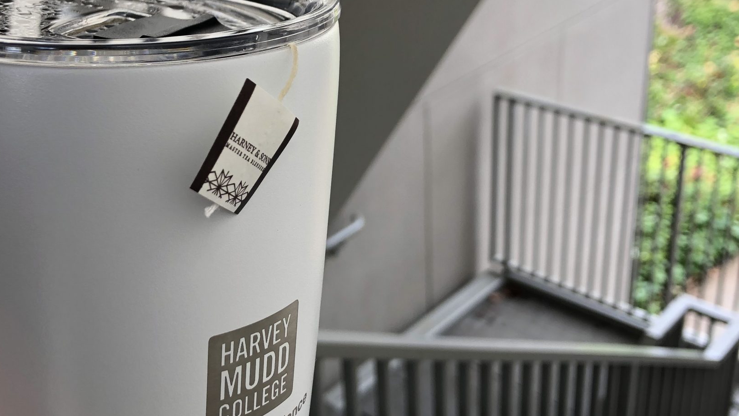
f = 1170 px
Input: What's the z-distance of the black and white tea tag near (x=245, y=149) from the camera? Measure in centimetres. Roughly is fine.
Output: 22 cm
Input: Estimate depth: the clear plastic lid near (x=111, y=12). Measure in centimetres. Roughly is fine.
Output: 24 cm
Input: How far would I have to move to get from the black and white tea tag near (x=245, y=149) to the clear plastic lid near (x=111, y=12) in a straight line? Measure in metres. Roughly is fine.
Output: 0.05 m
